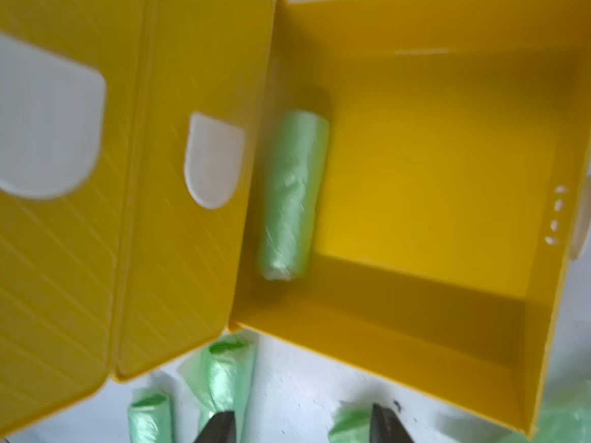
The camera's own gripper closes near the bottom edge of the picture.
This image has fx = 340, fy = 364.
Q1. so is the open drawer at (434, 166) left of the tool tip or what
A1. Nope

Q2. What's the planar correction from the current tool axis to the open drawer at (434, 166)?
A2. Right: 0.084 m / up: 0.025 m

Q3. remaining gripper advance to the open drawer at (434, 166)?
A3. Approx. 0.156 m

